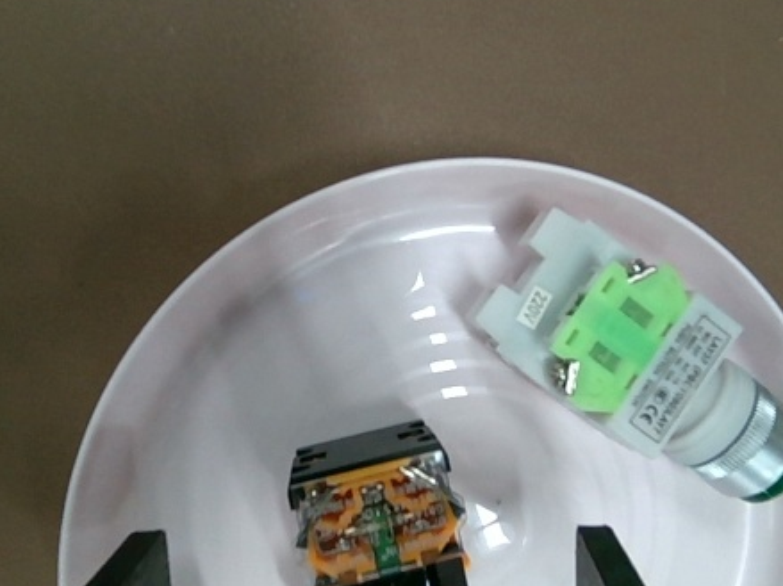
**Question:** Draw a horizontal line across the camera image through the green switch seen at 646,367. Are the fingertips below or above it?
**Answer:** Below

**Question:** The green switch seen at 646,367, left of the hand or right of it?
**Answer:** Right

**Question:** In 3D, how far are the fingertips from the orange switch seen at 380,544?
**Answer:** 0.9 inches

